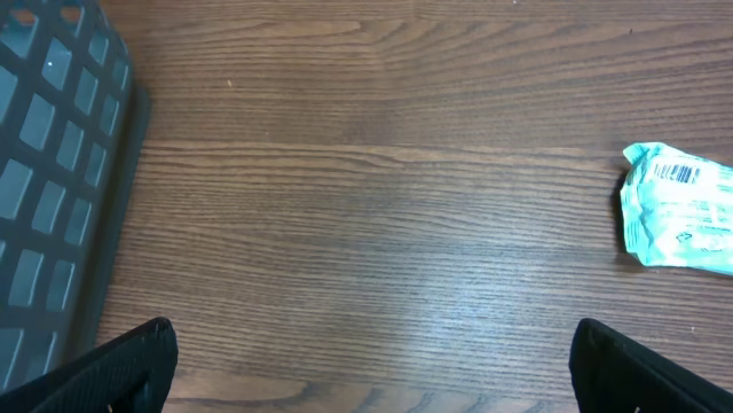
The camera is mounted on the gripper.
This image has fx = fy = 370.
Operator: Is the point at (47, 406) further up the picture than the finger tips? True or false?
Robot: False
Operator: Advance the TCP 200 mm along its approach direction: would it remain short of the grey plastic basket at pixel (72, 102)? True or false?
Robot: False
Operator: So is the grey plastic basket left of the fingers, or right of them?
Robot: Left
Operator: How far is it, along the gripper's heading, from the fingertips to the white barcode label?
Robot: 144 mm
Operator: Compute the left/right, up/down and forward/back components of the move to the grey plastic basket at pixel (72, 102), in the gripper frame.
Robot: 162 mm to the left, 35 mm up, 136 mm forward
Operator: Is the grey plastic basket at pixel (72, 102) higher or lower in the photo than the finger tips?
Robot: Higher
